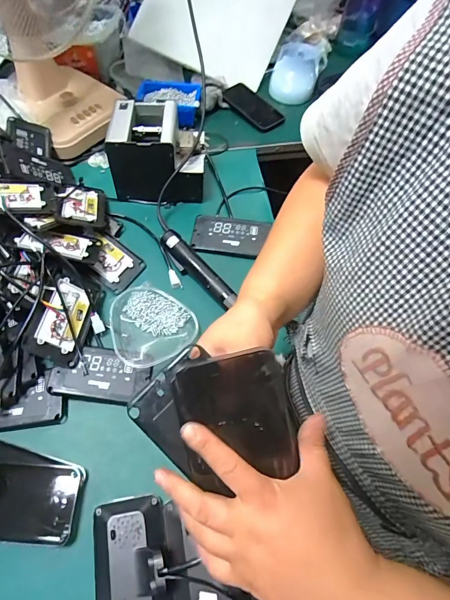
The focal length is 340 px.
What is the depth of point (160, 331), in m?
0.561
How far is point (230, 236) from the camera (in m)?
0.674
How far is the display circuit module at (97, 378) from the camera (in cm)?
54.6
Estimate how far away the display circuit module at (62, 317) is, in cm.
56.8
